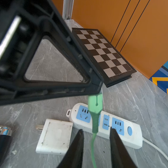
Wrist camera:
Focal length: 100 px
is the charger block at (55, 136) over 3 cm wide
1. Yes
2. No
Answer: 1
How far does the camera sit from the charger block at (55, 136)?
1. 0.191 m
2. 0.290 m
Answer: 1
